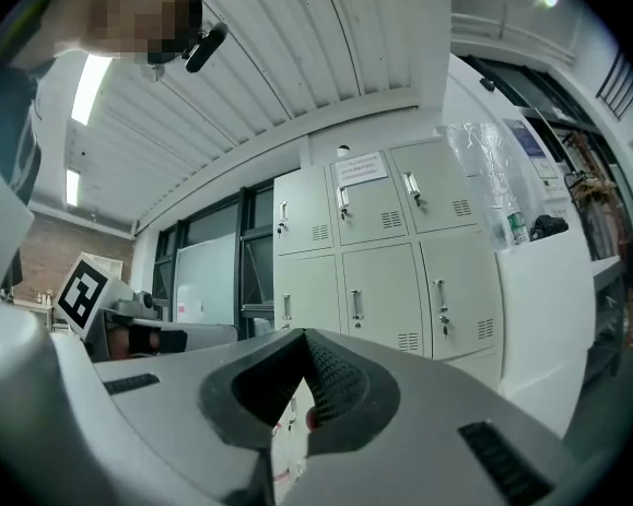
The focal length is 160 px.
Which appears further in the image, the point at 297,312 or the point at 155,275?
the point at 155,275

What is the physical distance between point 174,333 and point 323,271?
0.574m

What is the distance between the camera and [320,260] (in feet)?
2.198

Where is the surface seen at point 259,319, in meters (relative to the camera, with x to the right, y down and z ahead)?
(-0.653, 0.776, 1.768)

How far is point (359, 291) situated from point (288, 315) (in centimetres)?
31.4

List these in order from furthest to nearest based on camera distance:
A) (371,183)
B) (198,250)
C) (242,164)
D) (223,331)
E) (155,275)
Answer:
(155,275)
(198,250)
(242,164)
(371,183)
(223,331)

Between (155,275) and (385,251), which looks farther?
(155,275)

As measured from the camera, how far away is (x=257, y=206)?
2031mm

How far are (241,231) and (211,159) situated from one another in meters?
1.087

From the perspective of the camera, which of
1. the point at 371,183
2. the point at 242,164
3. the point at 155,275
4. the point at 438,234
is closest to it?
the point at 438,234

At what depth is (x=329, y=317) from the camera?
2.004 ft

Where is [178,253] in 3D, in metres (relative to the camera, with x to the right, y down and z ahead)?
(-2.478, 0.007, 2.428)

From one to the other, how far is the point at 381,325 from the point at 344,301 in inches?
6.18

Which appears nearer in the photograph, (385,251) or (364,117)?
(385,251)

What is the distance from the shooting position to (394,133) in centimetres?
114.5

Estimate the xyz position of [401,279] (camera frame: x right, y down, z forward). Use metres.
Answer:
(0.303, 0.093, 0.549)

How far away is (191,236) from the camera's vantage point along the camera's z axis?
2441 mm

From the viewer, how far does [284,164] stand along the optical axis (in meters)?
1.695

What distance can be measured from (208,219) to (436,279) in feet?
9.600

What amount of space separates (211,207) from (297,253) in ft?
7.555

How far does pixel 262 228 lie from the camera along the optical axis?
1.699 m

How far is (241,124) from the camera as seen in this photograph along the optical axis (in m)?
1.365

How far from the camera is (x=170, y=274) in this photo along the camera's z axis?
2382mm
